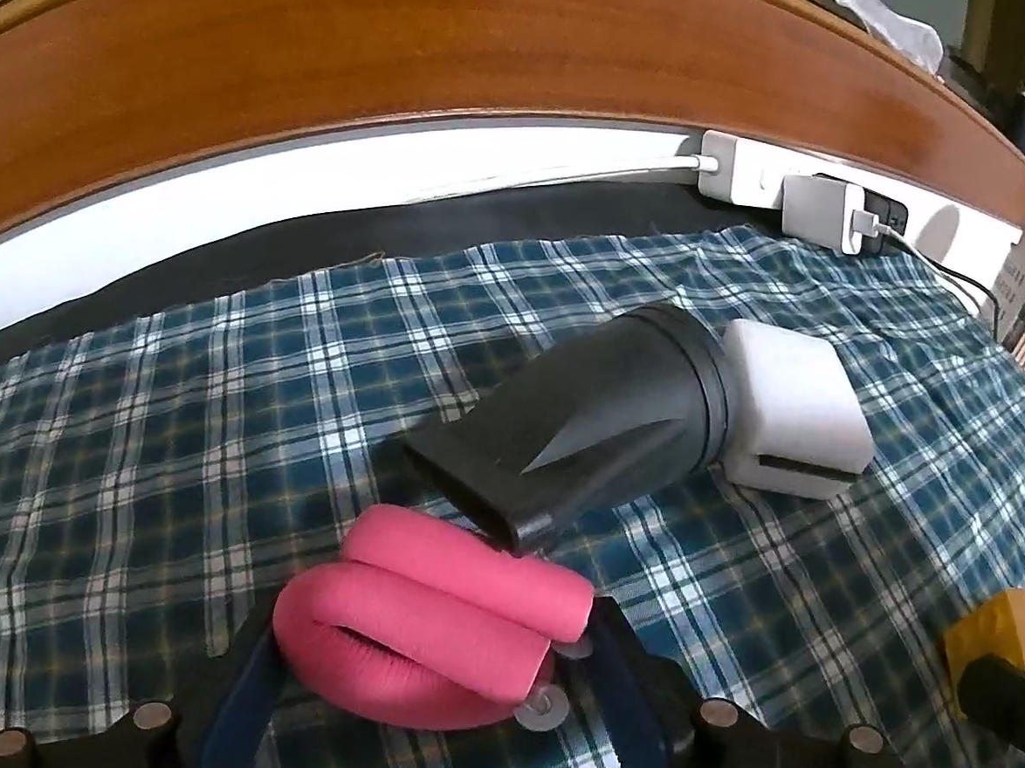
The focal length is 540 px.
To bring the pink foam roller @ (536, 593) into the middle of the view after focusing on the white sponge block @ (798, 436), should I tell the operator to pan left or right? left
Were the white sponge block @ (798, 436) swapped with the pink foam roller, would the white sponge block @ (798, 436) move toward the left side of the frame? yes
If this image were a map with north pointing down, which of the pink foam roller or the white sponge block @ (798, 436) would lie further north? the pink foam roller
